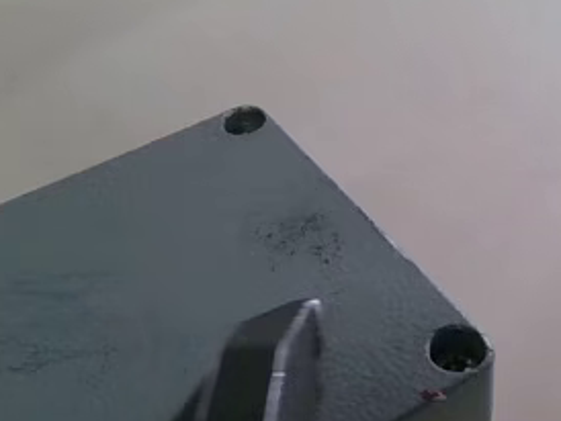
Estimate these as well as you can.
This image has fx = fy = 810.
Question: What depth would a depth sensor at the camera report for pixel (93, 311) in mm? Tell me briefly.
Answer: Somewhere near 118 mm.

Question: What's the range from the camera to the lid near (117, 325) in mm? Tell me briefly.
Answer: Looks like 115 mm.

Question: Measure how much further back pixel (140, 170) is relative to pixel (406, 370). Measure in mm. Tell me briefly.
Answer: About 38 mm further away.

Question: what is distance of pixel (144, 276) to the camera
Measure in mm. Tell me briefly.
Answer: Roughly 122 mm from the viewpoint.

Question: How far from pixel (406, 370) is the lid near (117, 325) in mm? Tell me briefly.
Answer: About 41 mm, straight-line.

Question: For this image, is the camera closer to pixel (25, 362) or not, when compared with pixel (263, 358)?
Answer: No.

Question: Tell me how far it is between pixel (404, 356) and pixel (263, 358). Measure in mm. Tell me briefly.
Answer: About 25 mm apart.

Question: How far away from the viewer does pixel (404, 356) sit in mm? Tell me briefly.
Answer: 104 mm from the camera.

